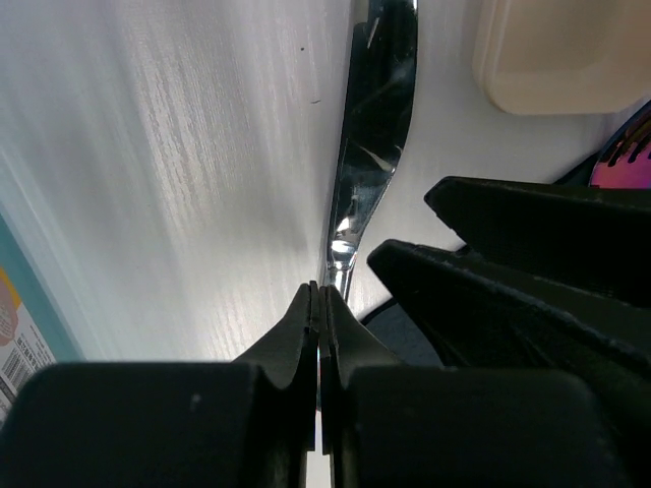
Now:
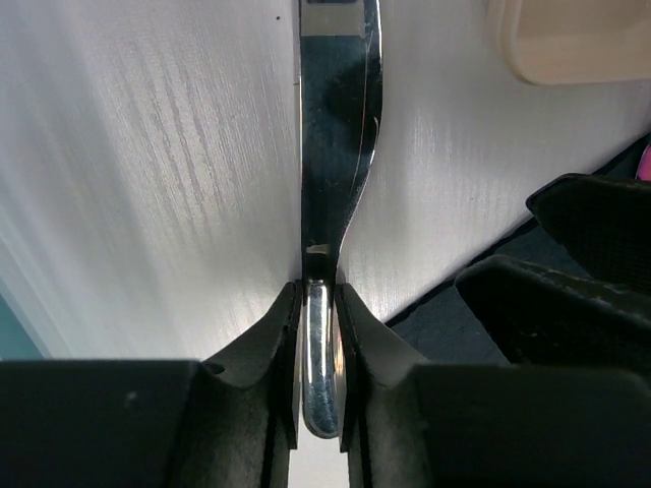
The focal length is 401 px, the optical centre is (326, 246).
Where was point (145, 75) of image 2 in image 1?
[185, 91]
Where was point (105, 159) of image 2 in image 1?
[142, 160]
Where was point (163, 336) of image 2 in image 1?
[178, 317]
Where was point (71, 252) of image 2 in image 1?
[103, 241]
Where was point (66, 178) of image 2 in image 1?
[106, 176]
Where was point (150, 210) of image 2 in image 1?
[178, 205]
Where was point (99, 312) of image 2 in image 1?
[122, 295]
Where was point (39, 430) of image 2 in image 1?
on the gripper
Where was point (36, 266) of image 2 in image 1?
[68, 253]
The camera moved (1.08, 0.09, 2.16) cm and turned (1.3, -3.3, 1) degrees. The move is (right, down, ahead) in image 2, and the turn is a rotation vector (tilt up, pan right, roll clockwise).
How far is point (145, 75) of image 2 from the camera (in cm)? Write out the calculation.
Same point in image 1: (185, 91)
Lens distortion: small
Without the rotation = (185, 91) rotated by (-1.3, 3.3, -1) degrees = (209, 106)
Disparity in x = 209 − 145 = 64 px
Pixels from centre = 209 − 326 = -117 px
Depth = (focal length × move right − pixels from centre × move ahead) ÷ disparity = (401 × 1.08 − (-117) × 2.16) ÷ 64 = (433.08 − (-252.72)) ÷ 64 = 685.8 ÷ 64 = 10.7 cm
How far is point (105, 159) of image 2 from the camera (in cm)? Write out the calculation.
Same point in image 1: (142, 160)
Lens distortion: small
Without the rotation = (142, 160) rotated by (-1.3, 3.3, -1) degrees = (169, 174)
Disparity in x = 169 − 105 = 64 px
Pixels from centre = 169 − 326 = -157 px
Depth = (focal length × move right − pixels from centre × move ahead) ÷ disparity = (401 × 1.08 − (-157) × 2.16) ÷ 64 = (433.08 − (-339.12)) ÷ 64 = 772.2 ÷ 64 = 12.1 cm
